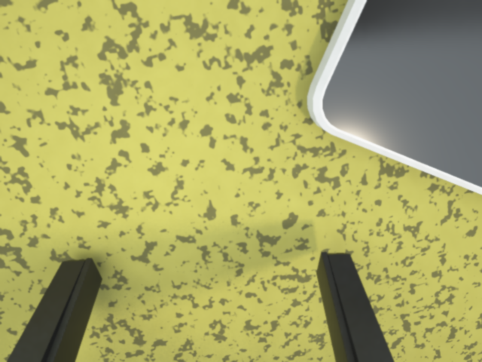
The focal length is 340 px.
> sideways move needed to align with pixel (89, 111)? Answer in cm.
Left: 3.0 cm.
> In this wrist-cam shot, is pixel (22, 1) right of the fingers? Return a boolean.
False
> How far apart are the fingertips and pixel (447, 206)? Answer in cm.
8.3 cm.
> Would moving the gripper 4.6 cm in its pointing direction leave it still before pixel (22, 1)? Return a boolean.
False
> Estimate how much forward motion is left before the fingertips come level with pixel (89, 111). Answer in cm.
1.9 cm.
